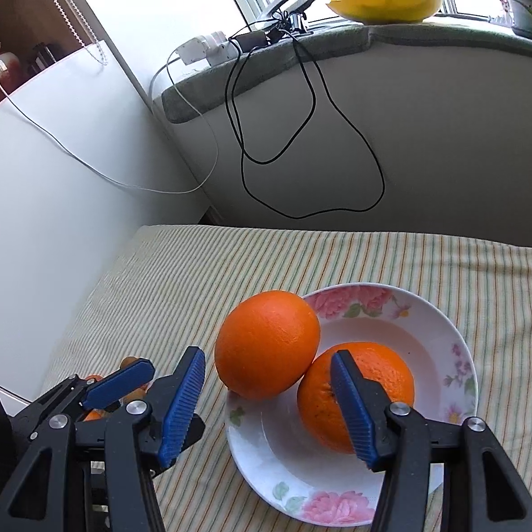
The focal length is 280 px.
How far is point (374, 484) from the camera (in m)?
0.132
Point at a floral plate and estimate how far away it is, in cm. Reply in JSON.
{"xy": [313, 484], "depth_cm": 14.7}
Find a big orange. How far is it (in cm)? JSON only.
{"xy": [266, 346], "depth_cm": 15.2}
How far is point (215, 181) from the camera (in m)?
0.584
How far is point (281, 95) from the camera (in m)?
0.356
